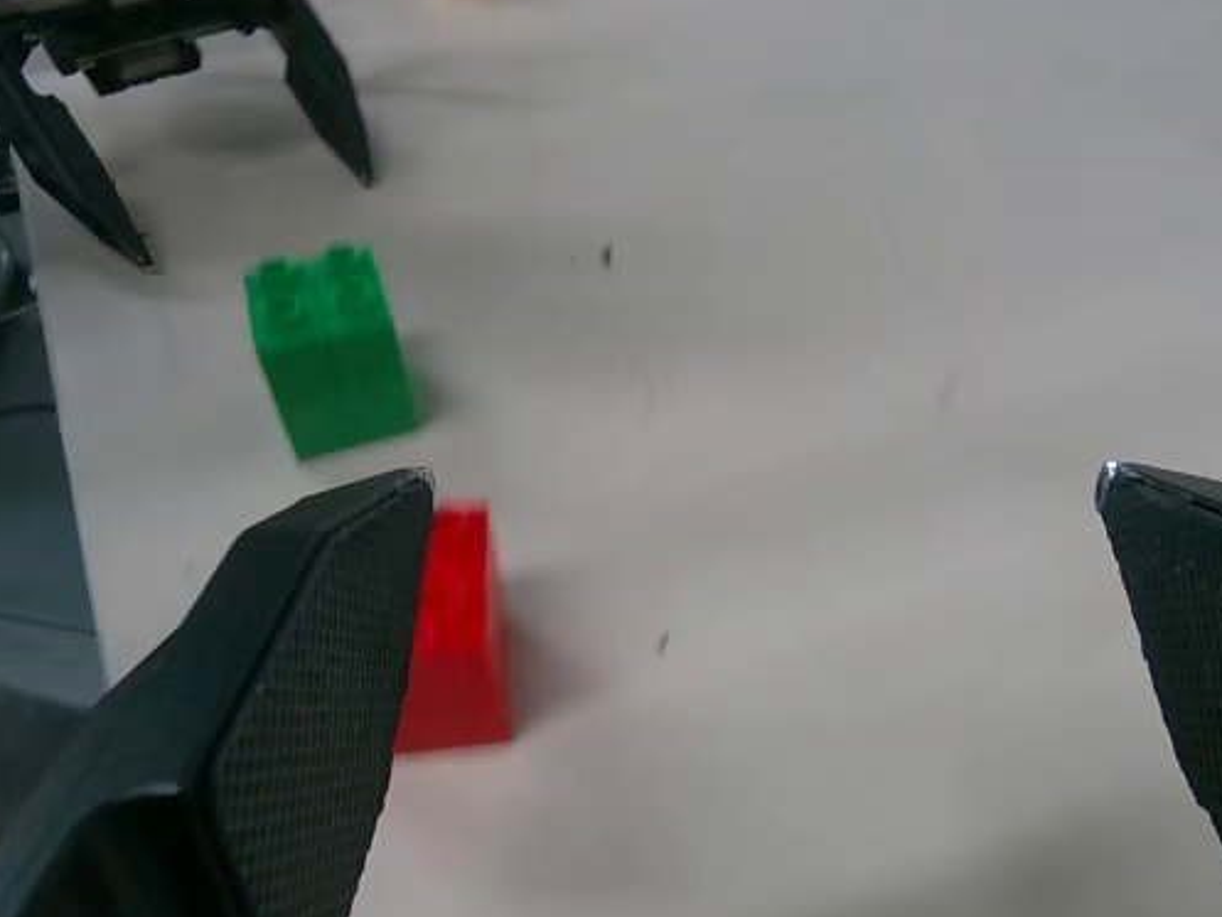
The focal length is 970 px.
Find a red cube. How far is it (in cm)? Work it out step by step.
Position in the image: (456, 701)
Edge pixels: (454, 505), (454, 746)
Size in pixels = 746 - 505 = 241 px
True size ≈ 4.5 cm
Depth = focal length × true size / size in pixels = 970 × 4.5 / 241 = 18.1 cm
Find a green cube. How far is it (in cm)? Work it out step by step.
Position in the image: (325, 338)
Edge pixels: (303, 262), (356, 444)
Size in pixels = √((356 - 303)² + (444 - 262)²) = 190 px
True size ≈ 4.5 cm
Depth = focal length × true size / size in pixels = 970 × 4.5 / 190 = 23.0 cm
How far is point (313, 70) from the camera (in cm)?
31.7
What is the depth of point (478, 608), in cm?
16.5
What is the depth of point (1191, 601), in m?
0.084
